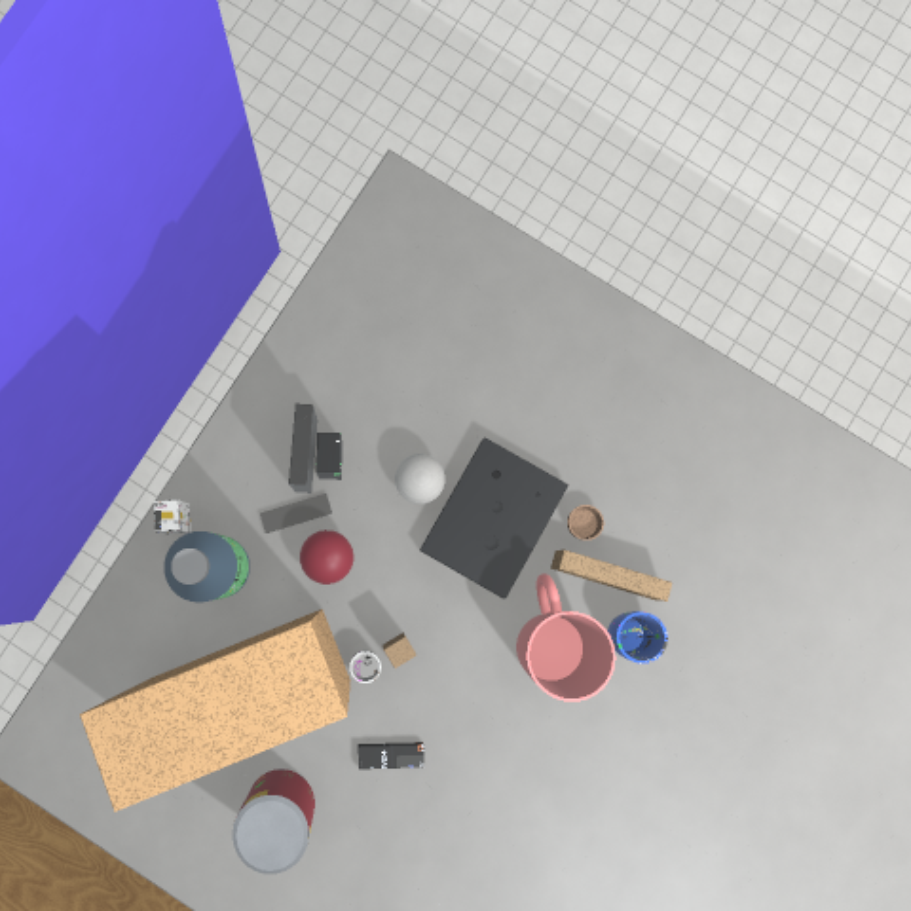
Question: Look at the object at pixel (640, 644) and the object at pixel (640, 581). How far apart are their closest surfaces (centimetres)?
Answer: 1.7 cm

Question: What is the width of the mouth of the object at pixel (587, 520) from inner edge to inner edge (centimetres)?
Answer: 3.2 cm

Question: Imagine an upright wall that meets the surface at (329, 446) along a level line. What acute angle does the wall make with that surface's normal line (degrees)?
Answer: 1°

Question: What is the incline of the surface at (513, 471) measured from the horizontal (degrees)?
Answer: 0°

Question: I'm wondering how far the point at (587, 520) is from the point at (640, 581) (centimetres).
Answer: 8.4 cm

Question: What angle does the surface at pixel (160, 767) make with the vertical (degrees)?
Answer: 90°

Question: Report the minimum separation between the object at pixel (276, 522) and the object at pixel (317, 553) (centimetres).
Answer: 2.0 cm

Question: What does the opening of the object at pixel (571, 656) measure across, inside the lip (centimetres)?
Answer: 7.5 cm

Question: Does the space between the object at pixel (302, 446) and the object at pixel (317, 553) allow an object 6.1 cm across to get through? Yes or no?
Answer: No

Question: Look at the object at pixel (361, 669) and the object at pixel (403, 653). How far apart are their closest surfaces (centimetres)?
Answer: 0.9 cm

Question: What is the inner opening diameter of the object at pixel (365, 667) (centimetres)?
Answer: 2.6 cm

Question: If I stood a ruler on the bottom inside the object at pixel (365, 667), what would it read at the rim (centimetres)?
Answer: 2.6 cm

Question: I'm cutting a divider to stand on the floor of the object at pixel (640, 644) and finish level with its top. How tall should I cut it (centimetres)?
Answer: 5.5 cm

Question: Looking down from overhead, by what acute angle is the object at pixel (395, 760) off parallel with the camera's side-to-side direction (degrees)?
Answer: 2°

